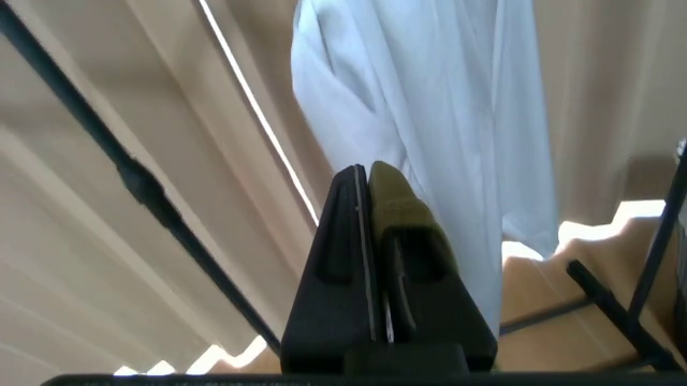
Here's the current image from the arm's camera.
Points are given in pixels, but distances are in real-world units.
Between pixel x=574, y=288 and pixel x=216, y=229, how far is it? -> 970 millimetres
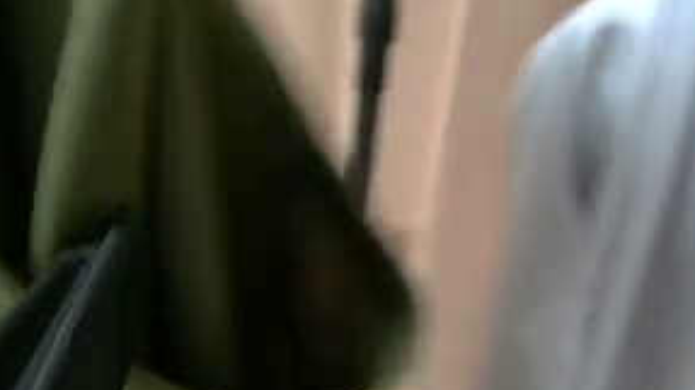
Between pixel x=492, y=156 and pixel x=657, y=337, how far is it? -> 572 millimetres
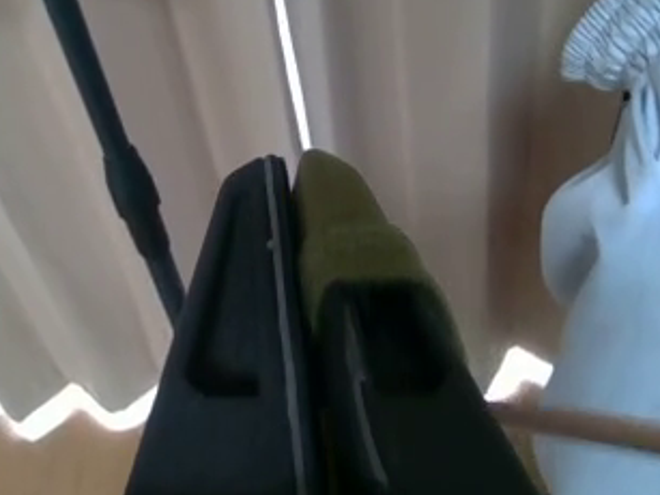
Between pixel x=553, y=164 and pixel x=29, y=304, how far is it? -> 809 millimetres
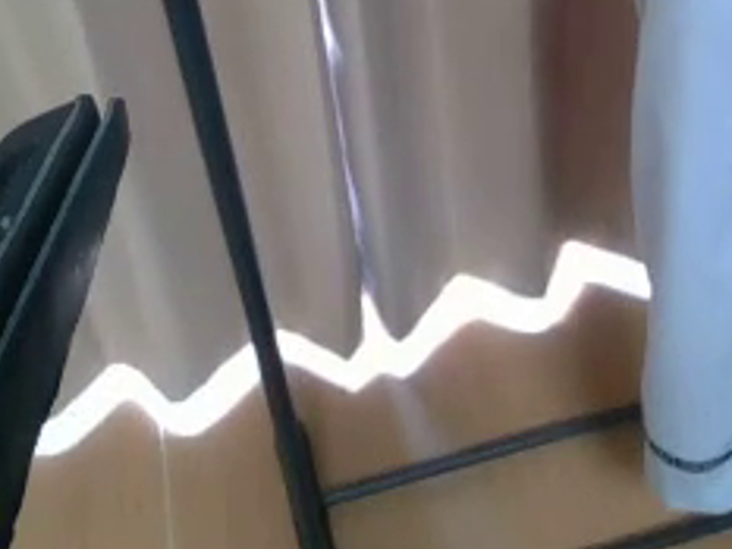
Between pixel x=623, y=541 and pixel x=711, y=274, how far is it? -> 601 millimetres
